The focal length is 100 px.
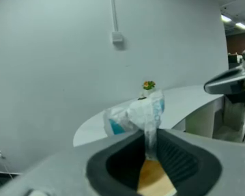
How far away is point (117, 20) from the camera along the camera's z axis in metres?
0.752

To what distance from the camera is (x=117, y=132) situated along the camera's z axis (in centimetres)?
11.9

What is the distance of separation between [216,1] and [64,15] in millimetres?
2310

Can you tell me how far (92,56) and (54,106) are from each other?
535 mm

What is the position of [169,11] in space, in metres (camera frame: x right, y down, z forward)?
(0.461, -0.929, 0.781)

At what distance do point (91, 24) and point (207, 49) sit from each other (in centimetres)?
145.6

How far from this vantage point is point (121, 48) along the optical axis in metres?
0.829

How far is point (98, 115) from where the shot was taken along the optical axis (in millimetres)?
795

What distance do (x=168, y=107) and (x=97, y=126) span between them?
47.5 centimetres

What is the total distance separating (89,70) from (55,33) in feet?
1.355

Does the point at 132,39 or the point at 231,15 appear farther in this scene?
the point at 231,15

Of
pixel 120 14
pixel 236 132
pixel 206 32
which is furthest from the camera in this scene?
pixel 236 132

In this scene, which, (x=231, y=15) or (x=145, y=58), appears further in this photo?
(x=231, y=15)

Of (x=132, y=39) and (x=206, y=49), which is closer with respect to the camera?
(x=132, y=39)

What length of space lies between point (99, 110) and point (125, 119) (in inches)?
33.84

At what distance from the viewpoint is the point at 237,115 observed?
1097mm

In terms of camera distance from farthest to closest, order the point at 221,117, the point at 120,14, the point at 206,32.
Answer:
the point at 221,117 > the point at 206,32 > the point at 120,14

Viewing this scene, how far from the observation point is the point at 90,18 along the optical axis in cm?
70.8

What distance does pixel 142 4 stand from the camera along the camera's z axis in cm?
73.0

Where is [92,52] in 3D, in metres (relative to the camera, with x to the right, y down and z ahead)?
(-0.258, -0.363, 0.796)

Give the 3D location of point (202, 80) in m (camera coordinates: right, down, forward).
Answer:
(1.069, -0.208, 1.108)

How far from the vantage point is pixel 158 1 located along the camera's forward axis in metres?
0.734

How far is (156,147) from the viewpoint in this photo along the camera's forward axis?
0.102 metres
